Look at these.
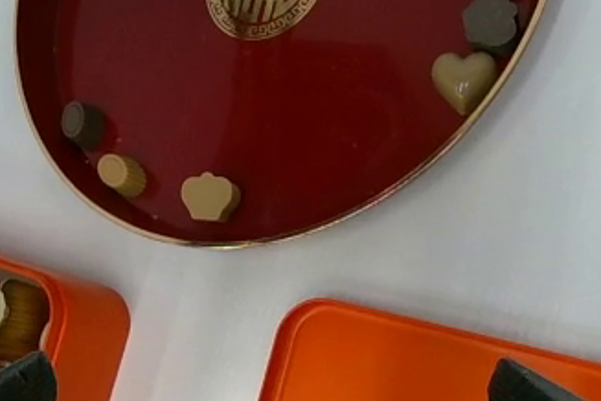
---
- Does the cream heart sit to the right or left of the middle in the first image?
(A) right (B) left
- (A)
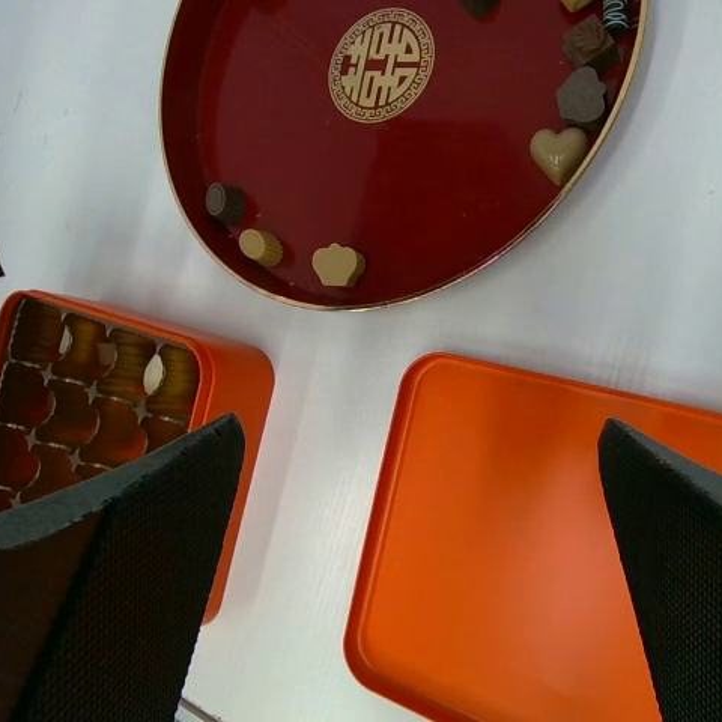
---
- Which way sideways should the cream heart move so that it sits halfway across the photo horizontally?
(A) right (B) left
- (B)
